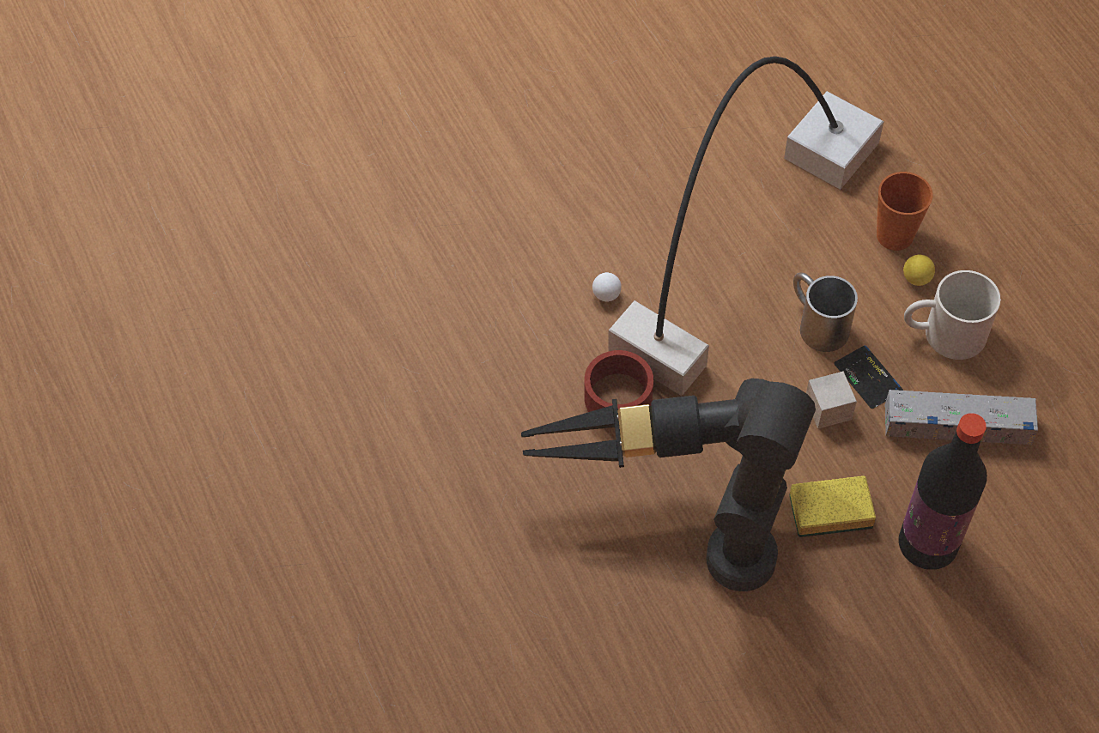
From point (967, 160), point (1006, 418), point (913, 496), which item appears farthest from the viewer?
point (967, 160)

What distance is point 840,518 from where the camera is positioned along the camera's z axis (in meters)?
2.234

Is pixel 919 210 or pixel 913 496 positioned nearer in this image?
pixel 913 496

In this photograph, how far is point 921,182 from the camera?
242.9 cm

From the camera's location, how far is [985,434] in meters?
2.304

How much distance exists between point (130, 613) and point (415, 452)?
41.4 cm

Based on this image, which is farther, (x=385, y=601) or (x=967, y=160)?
(x=967, y=160)

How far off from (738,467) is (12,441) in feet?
3.174

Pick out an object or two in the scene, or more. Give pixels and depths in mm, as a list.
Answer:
- box [948, 410]: 2301 mm
- card [867, 376]: 2376 mm

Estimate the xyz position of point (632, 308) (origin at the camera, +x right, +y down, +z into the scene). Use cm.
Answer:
(11.1, -7.8, 237.5)

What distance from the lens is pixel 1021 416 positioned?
7.528ft

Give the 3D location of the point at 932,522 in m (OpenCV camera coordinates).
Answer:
(0.459, 0.187, 2.126)

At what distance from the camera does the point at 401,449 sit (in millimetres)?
2331

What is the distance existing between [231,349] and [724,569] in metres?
0.740

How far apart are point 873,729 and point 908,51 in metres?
1.079

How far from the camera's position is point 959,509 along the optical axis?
6.844 feet

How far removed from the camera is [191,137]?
2.613 m

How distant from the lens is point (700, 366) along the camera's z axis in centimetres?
236.4
